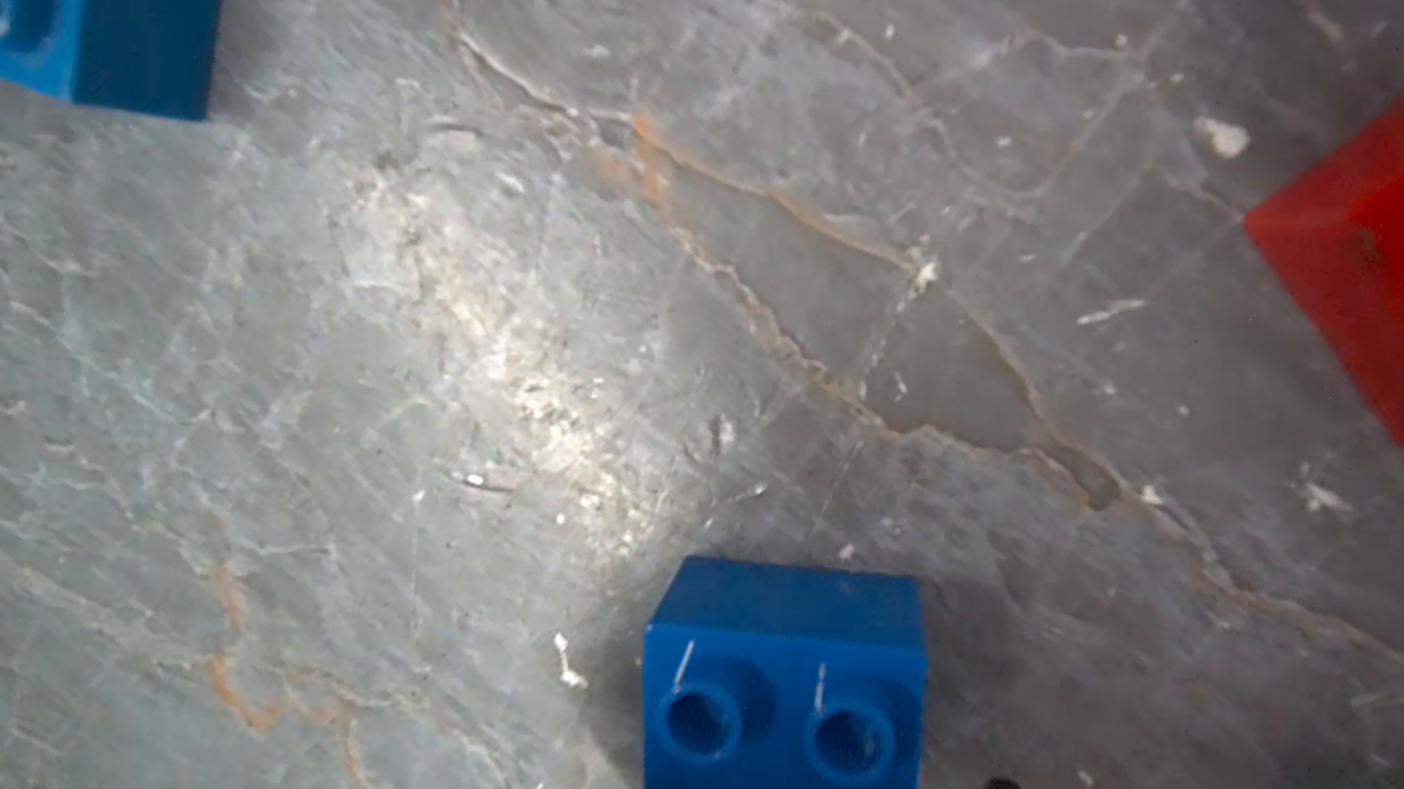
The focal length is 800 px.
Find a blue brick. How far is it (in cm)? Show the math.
Position in the image: (781, 652)
Opposite edges: (644, 730), (919, 751)
Size in pixels = √((919 - 644)² + (751 - 730)²) = 276 px
Real size ≈ 3.0 cm
Depth = focal length × real size / size in pixels = 800 × 3.0 / 276 = 8.7 cm
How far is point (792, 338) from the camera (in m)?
0.100
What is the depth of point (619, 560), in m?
0.109
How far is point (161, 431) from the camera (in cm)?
11.9
